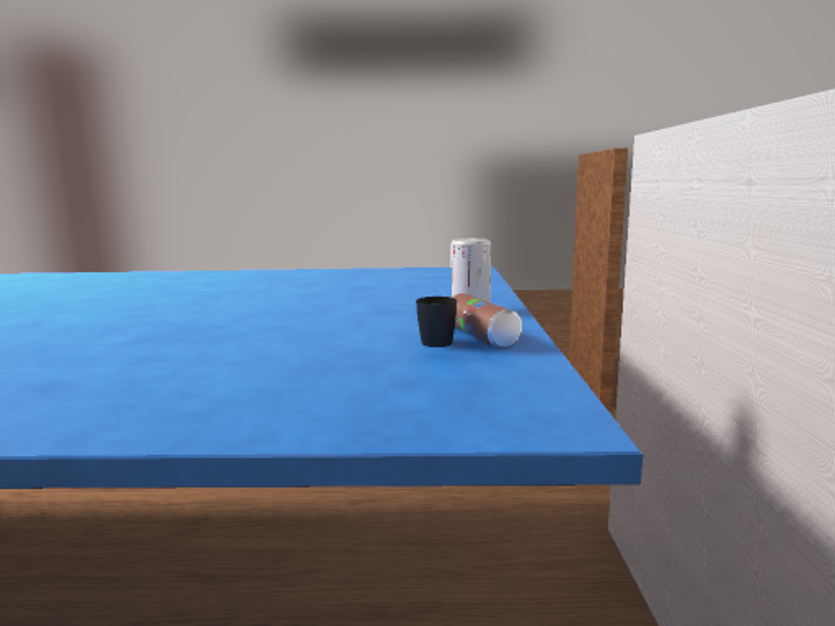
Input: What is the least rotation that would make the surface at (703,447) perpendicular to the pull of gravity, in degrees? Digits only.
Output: 90
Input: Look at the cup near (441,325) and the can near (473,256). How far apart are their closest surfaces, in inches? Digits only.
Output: 6
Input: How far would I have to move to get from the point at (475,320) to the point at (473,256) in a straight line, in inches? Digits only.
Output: 7
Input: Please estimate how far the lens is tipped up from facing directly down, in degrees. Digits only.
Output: 77
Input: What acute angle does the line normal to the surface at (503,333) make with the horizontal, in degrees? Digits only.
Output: 0
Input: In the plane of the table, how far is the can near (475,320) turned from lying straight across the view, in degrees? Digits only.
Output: 67
